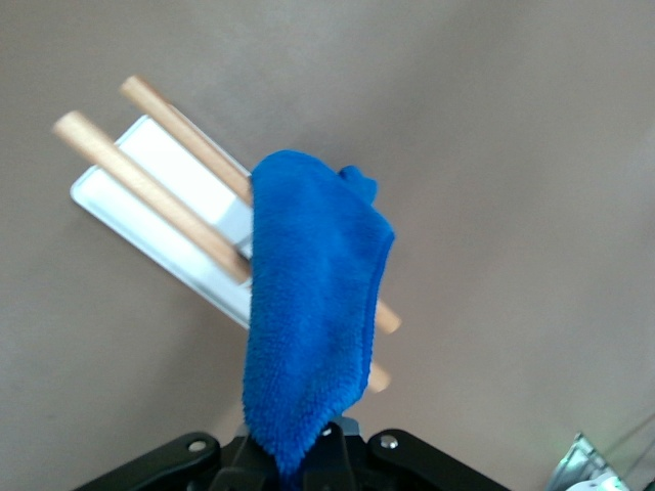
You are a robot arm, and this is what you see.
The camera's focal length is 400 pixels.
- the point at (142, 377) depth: 32.6 centimeters.
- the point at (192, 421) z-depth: 34.3 centimeters.
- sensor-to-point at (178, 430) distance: 33.9 centimeters.
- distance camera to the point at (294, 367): 12.6 centimeters.
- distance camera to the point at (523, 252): 48.4 centimeters.
